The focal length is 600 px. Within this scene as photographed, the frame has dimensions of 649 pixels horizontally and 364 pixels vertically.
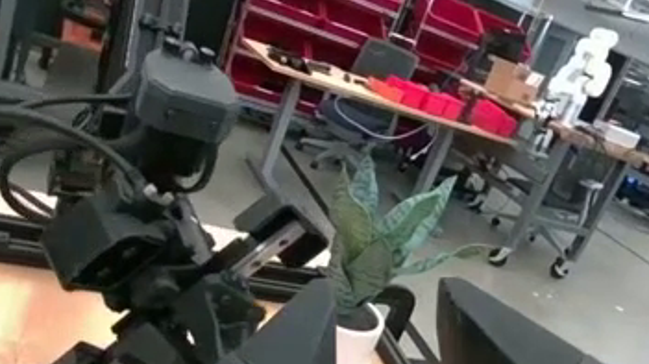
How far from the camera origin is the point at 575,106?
350.7 centimetres

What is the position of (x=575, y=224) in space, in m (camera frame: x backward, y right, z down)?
(-3.969, 1.681, 0.285)

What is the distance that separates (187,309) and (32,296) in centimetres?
33.8

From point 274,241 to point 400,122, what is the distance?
383.3cm

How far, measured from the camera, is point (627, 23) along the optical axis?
562.5 cm

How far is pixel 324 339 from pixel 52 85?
122.77 inches

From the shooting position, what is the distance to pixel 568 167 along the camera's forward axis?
3818mm

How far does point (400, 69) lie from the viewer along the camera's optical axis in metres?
3.911

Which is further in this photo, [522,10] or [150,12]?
[522,10]

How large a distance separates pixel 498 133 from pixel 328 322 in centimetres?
383.5

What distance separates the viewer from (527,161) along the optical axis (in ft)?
12.424

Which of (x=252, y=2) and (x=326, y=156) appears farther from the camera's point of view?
(x=326, y=156)

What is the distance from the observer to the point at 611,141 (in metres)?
3.636

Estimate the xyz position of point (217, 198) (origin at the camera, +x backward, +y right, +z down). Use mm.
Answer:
(-3149, -564, 89)

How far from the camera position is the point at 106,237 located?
0.299 metres

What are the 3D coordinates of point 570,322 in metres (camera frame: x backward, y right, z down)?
(-3.310, 1.378, 0.788)

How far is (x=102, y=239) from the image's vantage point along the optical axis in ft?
0.982

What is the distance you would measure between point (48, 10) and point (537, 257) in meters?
3.541

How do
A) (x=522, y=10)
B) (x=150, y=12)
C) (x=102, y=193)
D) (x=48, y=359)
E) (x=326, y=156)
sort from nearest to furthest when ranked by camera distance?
(x=102, y=193) < (x=150, y=12) < (x=48, y=359) < (x=326, y=156) < (x=522, y=10)

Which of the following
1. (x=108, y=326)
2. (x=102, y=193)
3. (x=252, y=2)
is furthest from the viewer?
(x=252, y=2)

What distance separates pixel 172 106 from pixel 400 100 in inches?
126.04

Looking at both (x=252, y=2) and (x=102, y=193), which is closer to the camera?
(x=102, y=193)

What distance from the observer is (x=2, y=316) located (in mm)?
538
